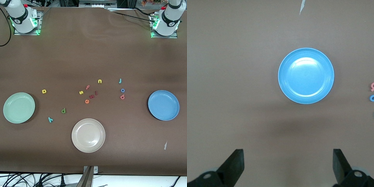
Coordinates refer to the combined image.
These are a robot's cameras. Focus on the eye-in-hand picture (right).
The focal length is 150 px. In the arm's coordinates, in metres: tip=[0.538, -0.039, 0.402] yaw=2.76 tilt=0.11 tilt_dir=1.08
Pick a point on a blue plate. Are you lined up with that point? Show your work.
Blue plate: pixel (306, 76)
Where the gripper would land: (296, 90)
Error right in the picture ≈ 0.036 m
Error up in the picture ≈ 0.052 m
Picture right, in the arm's axes = (cos(yaw), sin(yaw)) = (cos(2.76), sin(2.76)) = (-0.928, 0.372)
Picture up, in the arm's axes = (-sin(yaw), cos(yaw)) = (-0.372, -0.928)
Move = error right × picture right + error up × picture up = 0.036 × (-0.928, 0.372) + 0.052 × (-0.372, -0.928) = (-0.053, -0.035) m
New position = tip + move = (0.538, -0.039) + (-0.053, -0.035) = (0.485, -0.074) m
Length of the move = √((-0.053)² + (-0.035)²) = 0.064 m
Lined up (within 0.02 m)? 0.064 ≥ 0.02, so no
